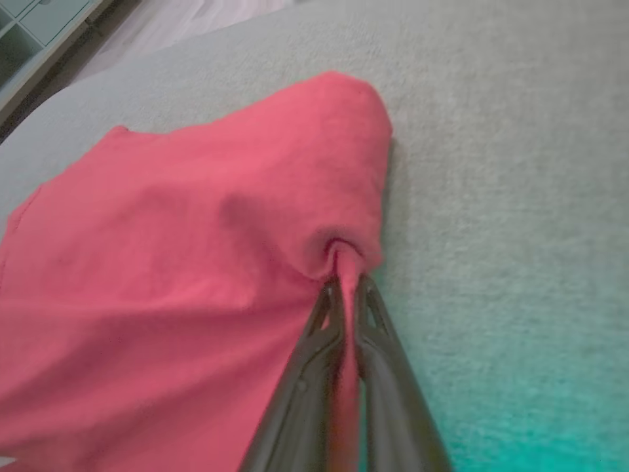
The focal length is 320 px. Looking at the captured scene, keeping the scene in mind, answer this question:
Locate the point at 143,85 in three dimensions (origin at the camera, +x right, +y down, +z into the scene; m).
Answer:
(-0.154, -0.135, 0.313)

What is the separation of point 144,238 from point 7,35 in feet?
7.48

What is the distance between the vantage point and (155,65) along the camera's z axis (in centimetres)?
33.4

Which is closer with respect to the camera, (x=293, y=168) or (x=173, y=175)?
(x=293, y=168)

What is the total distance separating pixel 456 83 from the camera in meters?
0.14

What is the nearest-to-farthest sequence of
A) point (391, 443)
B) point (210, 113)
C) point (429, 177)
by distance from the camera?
point (391, 443) < point (429, 177) < point (210, 113)

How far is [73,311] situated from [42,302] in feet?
0.07

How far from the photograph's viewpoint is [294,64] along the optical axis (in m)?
0.21

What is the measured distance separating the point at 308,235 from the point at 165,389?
0.07 metres

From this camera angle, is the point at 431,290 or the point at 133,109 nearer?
the point at 431,290

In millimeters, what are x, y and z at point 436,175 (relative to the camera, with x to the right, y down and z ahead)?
(46, -23, 120)

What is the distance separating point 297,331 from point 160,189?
0.237ft

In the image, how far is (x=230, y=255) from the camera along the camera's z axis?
4.05 inches

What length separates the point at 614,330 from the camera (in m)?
0.07

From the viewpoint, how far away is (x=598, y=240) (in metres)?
0.09

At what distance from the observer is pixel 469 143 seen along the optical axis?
0.399ft

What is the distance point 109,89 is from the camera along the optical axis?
0.35m

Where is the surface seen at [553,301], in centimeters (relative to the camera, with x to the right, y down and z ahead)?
(6.7, 1.8, 8.3)

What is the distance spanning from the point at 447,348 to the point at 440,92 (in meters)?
0.11

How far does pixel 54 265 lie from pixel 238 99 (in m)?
0.14

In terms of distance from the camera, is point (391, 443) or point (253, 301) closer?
point (391, 443)

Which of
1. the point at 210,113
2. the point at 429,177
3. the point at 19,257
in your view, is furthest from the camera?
the point at 210,113

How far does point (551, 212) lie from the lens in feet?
0.31
